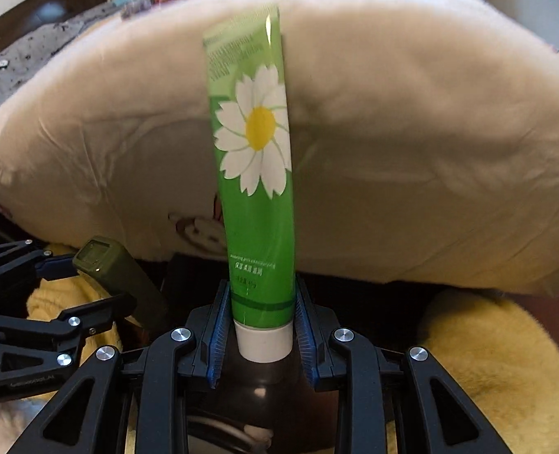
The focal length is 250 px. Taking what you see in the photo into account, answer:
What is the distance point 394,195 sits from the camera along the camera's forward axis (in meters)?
0.14

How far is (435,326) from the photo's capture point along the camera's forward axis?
0.31 meters

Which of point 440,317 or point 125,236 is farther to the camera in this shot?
point 440,317

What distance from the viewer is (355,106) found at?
105 millimetres

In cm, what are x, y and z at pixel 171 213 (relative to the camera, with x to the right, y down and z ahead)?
(-9.1, -1.1, 20.0)

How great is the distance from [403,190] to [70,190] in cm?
28.4

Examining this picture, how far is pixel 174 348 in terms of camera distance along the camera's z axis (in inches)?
2.65

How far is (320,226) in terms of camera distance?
0.588 ft

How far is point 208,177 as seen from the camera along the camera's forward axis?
15.6cm

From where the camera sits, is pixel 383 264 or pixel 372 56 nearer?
pixel 372 56

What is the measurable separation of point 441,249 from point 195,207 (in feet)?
0.65

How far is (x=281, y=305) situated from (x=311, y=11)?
0.464ft

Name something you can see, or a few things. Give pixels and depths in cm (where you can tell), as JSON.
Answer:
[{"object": "grey patterned cloth", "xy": [14, 63]}, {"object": "cream pillow", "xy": [424, 141], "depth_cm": 10.6}]

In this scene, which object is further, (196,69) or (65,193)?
(65,193)

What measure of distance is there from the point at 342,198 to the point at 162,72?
130mm

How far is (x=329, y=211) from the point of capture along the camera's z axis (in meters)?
0.16

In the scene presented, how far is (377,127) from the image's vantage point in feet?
0.36

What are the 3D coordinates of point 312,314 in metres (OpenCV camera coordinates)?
(0.013, 0.034, 0.094)
